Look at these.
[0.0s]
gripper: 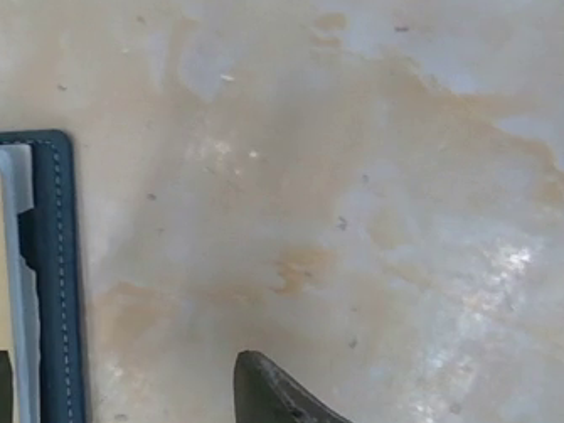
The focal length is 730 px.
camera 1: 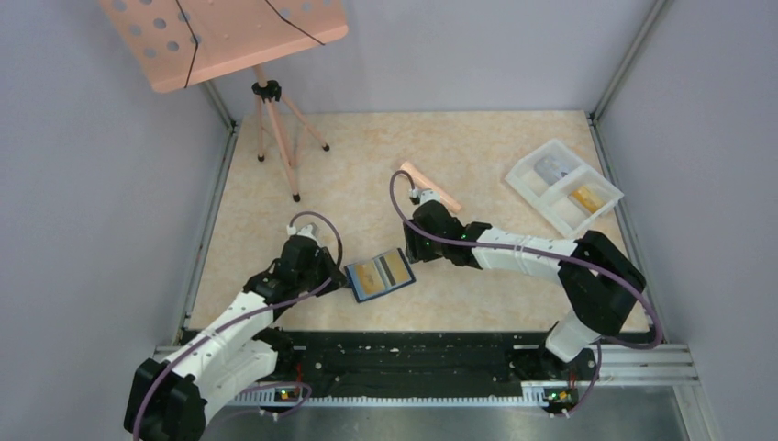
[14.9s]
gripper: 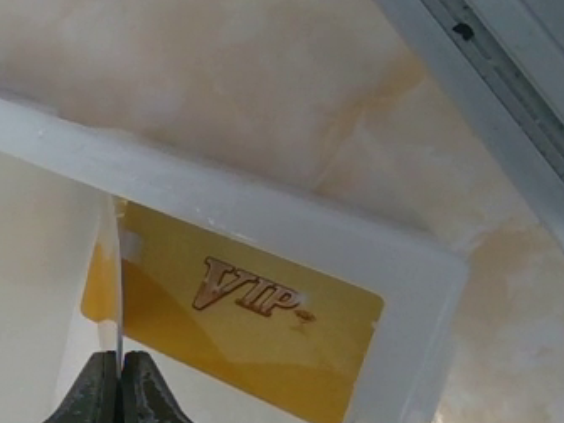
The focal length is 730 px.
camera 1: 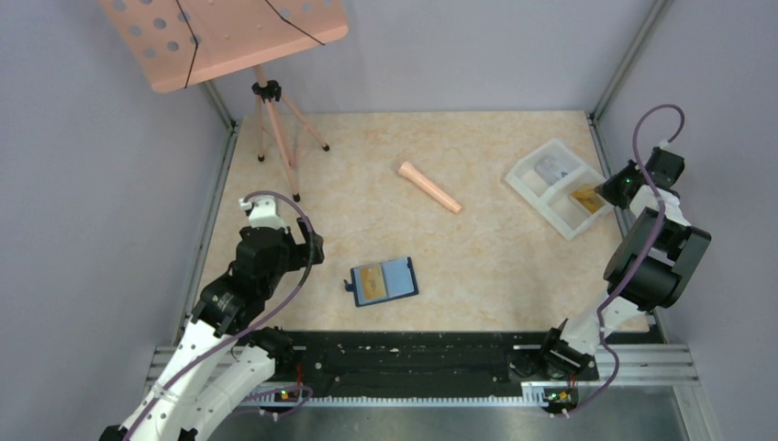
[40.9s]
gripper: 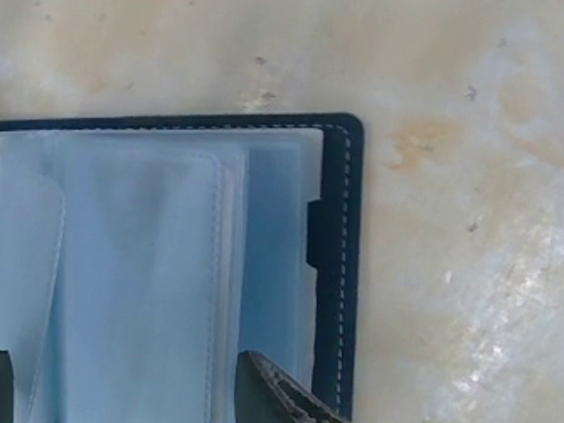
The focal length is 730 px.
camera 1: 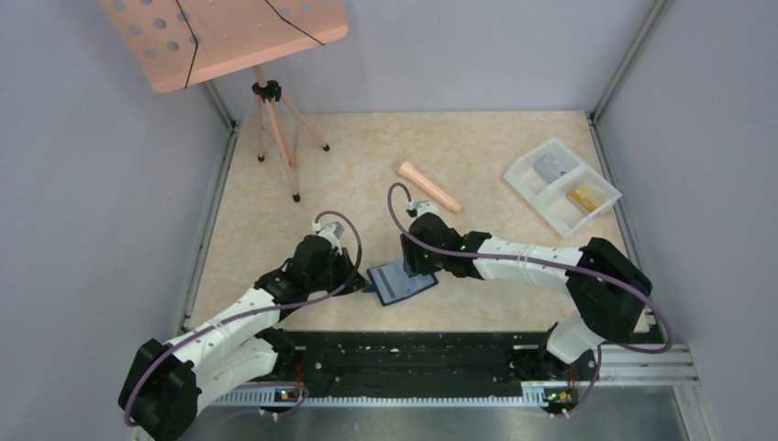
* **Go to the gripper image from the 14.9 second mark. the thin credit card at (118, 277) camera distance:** 0.20m
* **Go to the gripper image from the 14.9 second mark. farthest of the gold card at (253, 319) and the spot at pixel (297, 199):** The gold card at (253, 319)
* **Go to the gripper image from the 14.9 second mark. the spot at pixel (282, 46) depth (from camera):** 0.21m
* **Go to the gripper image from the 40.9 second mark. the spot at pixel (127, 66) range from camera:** 0.18m
